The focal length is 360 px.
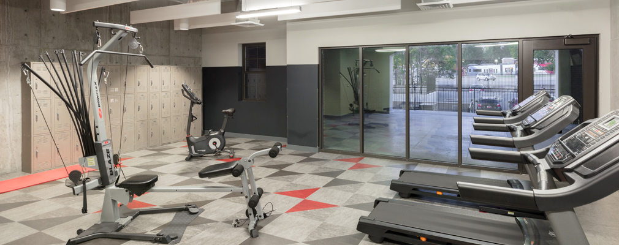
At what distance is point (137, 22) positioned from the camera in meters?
7.58

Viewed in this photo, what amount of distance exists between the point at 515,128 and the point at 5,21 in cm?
750

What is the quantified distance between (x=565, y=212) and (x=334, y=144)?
18.6 ft

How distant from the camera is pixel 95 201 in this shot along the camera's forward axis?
4562 millimetres

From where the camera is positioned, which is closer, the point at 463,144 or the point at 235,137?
the point at 463,144

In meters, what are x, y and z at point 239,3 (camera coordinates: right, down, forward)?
(-1.33, -2.25, 6.90)

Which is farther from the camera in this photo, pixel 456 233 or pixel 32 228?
pixel 32 228

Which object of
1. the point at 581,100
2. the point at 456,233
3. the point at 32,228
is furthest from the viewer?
the point at 581,100

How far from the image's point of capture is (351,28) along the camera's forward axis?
275 inches

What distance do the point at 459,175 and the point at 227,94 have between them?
6232 millimetres

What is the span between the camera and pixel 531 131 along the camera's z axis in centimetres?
360

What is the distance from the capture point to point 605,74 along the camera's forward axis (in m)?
5.18

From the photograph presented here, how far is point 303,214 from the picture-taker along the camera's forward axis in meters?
4.14

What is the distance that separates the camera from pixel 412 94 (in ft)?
21.7

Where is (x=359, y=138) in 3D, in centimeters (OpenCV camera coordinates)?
(99, 31, 722)

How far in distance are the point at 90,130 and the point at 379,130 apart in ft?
16.1

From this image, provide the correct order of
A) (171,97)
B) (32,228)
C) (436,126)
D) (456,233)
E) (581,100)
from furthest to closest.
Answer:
(171,97), (436,126), (581,100), (32,228), (456,233)

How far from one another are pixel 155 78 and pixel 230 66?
188cm

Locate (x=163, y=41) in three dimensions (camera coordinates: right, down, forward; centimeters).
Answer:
(-344, -192, 859)

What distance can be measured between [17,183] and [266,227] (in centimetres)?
423

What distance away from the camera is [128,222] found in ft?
12.5

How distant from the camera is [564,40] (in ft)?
17.5
